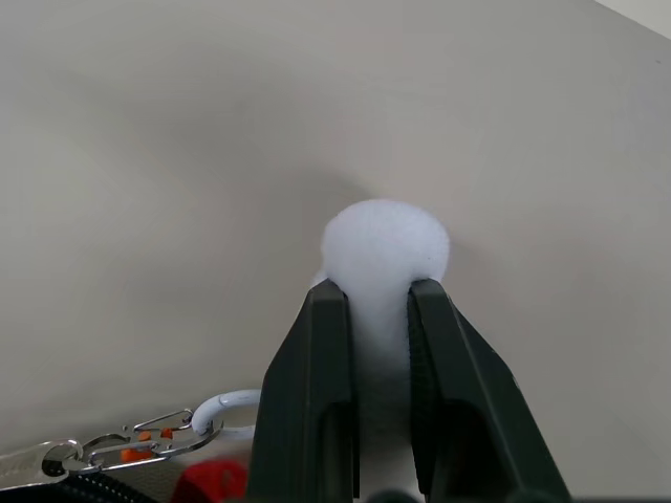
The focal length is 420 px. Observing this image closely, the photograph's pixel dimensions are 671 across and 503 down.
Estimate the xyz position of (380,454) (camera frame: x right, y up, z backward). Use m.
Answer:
(0.009, -0.037, -0.075)

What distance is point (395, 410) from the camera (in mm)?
74

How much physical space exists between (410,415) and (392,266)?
0.027 m

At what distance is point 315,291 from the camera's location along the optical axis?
7.9cm

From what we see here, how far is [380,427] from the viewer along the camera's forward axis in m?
0.074

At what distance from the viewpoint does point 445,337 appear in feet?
0.218

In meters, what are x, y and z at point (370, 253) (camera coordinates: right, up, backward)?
(0.008, 0.000, -0.081)

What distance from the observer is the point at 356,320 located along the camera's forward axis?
0.078m

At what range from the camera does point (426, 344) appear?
0.216 feet

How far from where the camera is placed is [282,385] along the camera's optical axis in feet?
0.209

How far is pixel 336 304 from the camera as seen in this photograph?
74mm

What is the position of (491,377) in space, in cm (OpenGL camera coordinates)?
(2.5, -1.9, -6.4)

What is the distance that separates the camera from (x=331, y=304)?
0.243 ft

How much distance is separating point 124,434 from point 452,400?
0.271 ft

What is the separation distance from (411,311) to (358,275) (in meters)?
0.012

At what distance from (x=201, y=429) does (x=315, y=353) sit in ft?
0.160

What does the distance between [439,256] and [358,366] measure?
0.095 ft
